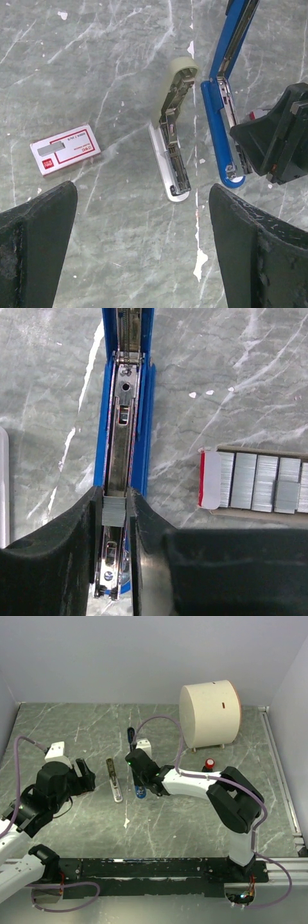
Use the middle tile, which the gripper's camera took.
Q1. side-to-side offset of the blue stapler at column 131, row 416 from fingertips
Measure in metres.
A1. Right by 0.009 m

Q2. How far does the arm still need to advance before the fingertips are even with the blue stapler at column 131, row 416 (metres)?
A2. Approx. 0.036 m

